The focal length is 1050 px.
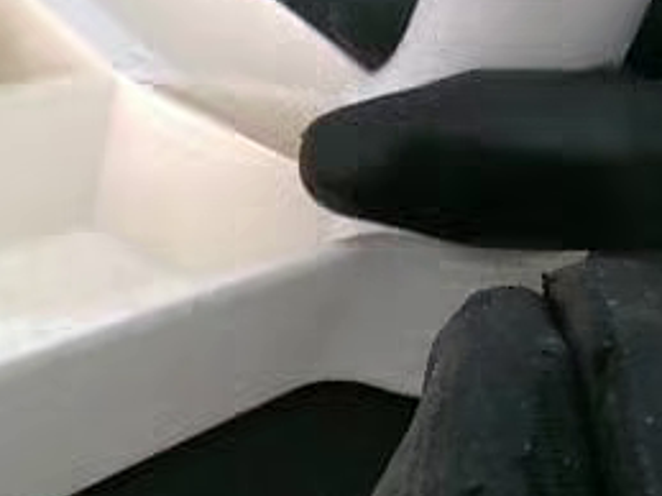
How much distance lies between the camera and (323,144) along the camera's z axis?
6.78 inches

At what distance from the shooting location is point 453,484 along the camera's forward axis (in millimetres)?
67

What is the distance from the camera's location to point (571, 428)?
0.230 feet

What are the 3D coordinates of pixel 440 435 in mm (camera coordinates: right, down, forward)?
(8, 13, 72)

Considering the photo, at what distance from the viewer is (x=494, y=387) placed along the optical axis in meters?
0.074

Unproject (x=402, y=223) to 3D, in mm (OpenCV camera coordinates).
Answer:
(12, -4, 173)

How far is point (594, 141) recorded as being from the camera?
0.530ft

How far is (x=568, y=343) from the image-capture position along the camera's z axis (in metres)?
0.081

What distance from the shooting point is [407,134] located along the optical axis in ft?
0.544

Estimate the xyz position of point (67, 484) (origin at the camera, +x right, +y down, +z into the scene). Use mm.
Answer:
(-43, 40, 184)

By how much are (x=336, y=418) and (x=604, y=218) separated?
76 millimetres

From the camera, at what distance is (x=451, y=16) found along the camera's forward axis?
186 millimetres

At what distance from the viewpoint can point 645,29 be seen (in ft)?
0.635
